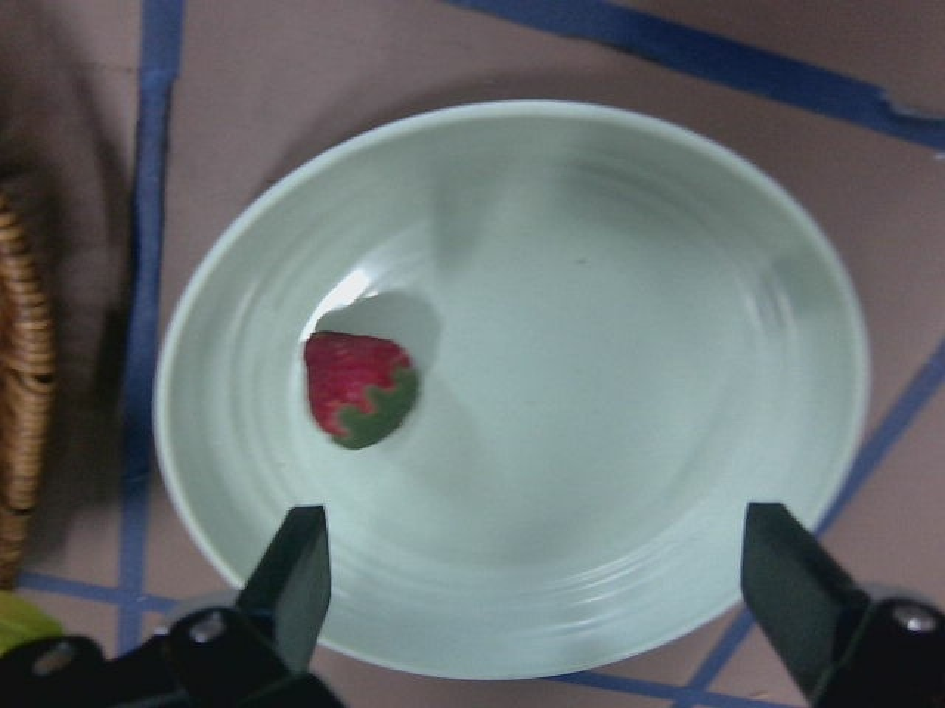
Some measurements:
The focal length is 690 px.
The pale mint plate at (628, 320) is approximately 0.19 m in width.
